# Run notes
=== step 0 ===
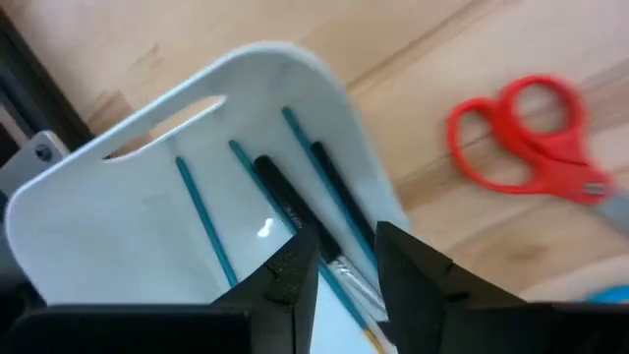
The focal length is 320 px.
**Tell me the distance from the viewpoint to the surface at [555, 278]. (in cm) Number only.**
17

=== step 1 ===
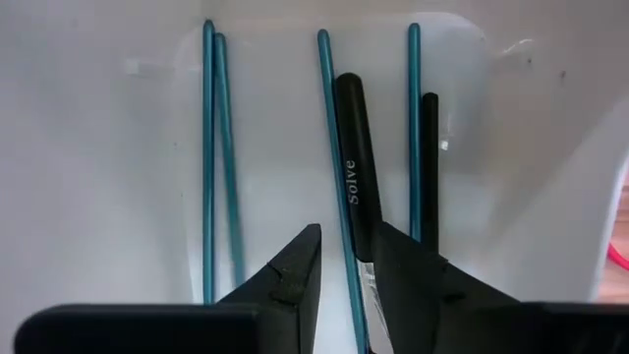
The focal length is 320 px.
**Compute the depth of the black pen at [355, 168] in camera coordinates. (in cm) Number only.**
12

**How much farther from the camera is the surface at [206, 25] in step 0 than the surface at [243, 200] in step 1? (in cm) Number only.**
3

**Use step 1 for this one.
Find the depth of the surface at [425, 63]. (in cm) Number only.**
11

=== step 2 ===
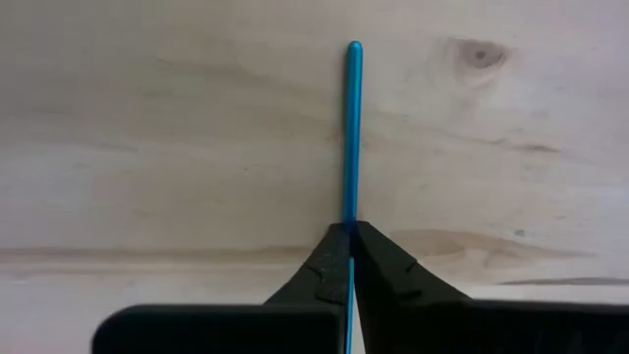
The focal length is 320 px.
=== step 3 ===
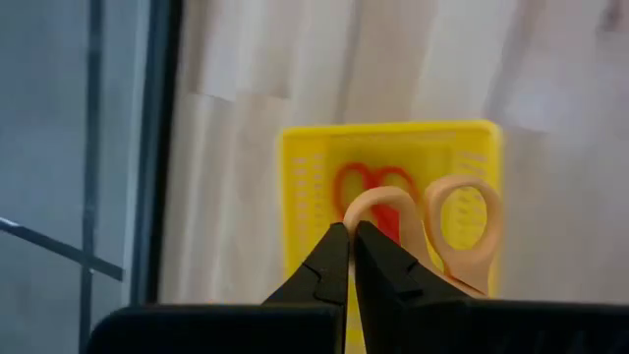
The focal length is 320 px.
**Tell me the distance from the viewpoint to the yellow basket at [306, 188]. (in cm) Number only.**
20

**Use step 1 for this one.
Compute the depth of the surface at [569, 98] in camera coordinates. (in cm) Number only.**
11

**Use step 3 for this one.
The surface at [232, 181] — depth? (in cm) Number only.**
26

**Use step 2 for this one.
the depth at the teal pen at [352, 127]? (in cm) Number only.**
10

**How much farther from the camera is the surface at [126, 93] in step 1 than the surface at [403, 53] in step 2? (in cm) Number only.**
3

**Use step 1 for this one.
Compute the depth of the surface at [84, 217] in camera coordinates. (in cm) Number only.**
13

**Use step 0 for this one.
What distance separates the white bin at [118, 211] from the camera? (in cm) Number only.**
18

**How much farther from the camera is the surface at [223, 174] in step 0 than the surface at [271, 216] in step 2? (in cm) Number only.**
8

